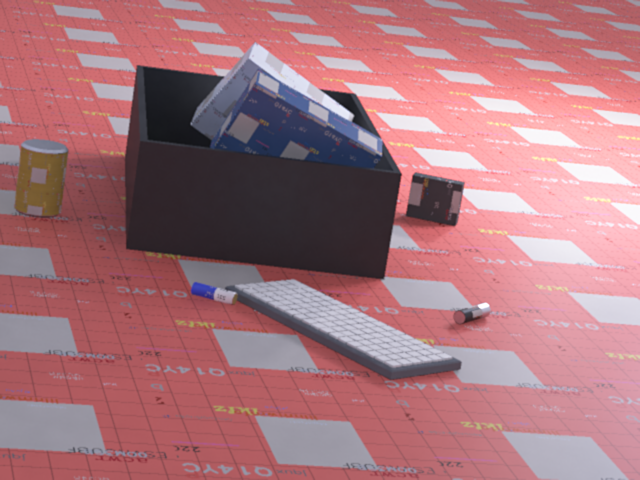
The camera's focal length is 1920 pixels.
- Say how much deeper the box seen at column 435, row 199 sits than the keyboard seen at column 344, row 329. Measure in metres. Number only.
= 0.72
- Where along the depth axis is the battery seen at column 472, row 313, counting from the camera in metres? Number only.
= 2.81
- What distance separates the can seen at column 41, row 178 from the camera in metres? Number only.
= 2.99
